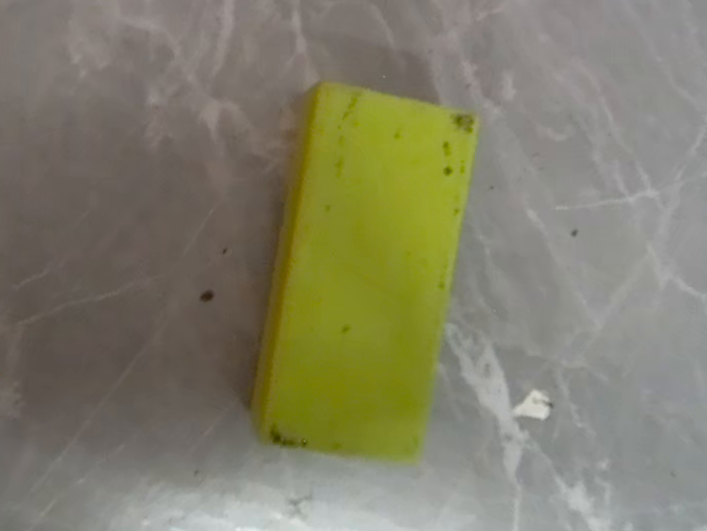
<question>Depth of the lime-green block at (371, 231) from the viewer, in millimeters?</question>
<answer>Depth: 121 mm.</answer>
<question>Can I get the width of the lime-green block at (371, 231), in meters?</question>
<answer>0.032 m or so.</answer>
